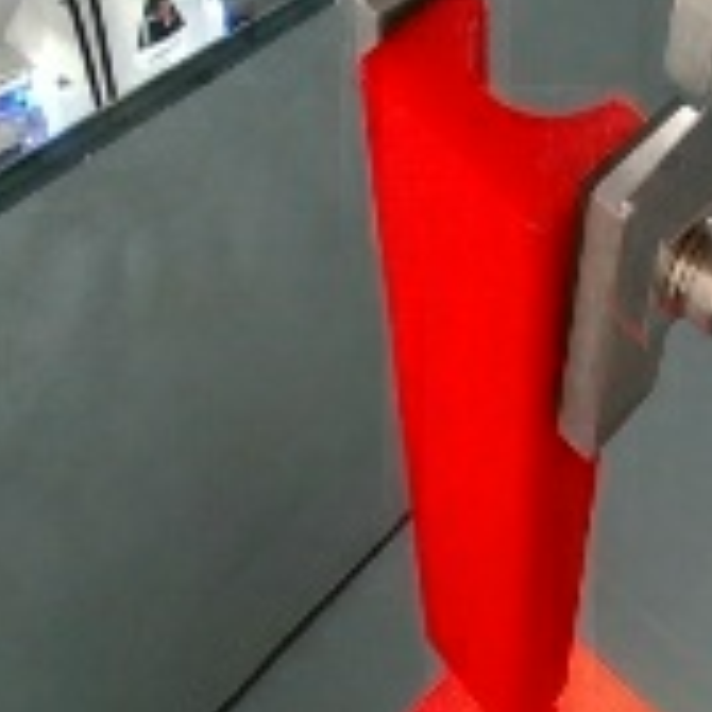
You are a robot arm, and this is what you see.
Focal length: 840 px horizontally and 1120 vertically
What depth does the camera see the point at x=167, y=225 at?
Looks like 436 mm.
Give me the depth of the point at x=130, y=7.
Its depth is about 586 mm.
What is the distance between the camera and the point at x=247, y=613?
Depth: 435 mm.
Find how much deeper the point at x=629, y=50 is than the point at x=162, y=507 in this image.
It's 168 mm deeper.
The point at x=167, y=225 is how far from the point at x=247, y=613?
Estimated: 153 mm.
Quick check: how far is the point at x=629, y=50 from the point at x=162, y=507?
Straight line: 400 mm.
